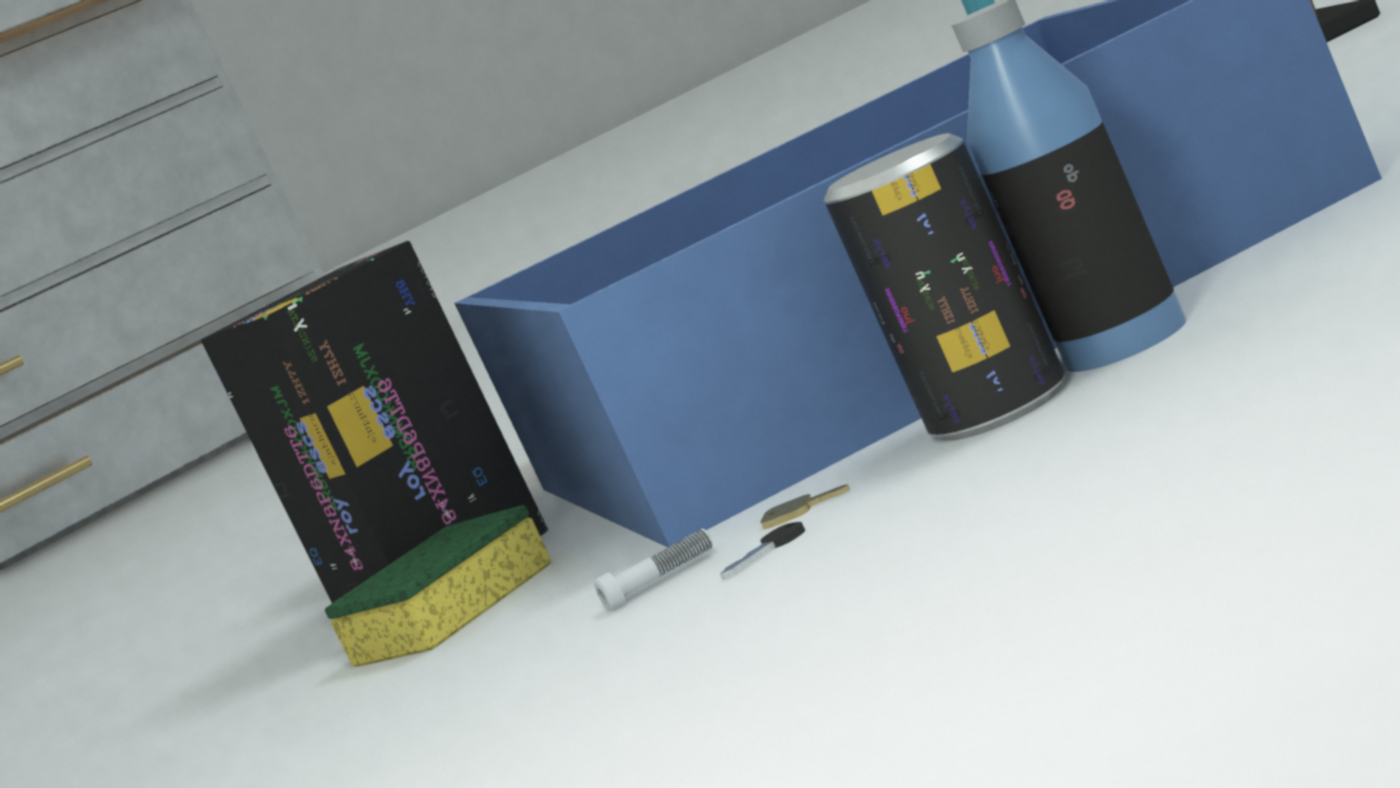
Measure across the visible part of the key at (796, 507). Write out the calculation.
Physical size ≈ 4.2 cm
Edge pixels: (760, 522), (848, 487)
Size in pixels = √((848 - 760)² + (522 - 487)²) = 95 px
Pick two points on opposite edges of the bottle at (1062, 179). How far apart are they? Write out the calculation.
Physical size ≈ 5.7 cm
Edge pixels: (996, 208), (1117, 156)
Size in pixels = √((1117 - 996)² + (208 - 156)²) = 132 px
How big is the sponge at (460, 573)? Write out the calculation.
Physical size ≈ 11.0 cm
Edge pixels: (345, 651), (534, 524)
Size in pixels = √((534 - 345)² + (651 - 524)²) = 228 px
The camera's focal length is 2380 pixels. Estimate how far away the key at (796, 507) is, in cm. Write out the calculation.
Distance from the camera = focal length × physical size / size in pixels = 2380 × 4.2 / 95 = 105.2 cm
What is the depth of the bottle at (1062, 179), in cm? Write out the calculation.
Distance from the camera = focal length × physical size / size in pixels = 2380 × 5.7 / 132 = 102.8 cm
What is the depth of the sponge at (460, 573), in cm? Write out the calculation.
Distance from the camera = focal length × physical size / size in pixels = 2380 × 11.0 / 228 = 114.8 cm
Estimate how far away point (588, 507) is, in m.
1.252
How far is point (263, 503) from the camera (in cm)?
186.9
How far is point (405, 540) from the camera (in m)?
1.188
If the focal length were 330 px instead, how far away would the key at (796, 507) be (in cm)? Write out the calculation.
Distance from the camera = focal length × physical size / size in pixels = 330 × 4.2 / 95 = 14.6 cm
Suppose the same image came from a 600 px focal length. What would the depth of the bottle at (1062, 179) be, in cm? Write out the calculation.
Distance from the camera = focal length × physical size / size in pixels = 600 × 5.7 / 132 = 25.9 cm
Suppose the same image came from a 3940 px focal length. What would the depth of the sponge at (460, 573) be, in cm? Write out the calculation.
Distance from the camera = focal length × physical size / size in pixels = 3940 × 11.0 / 228 = 190.1 cm
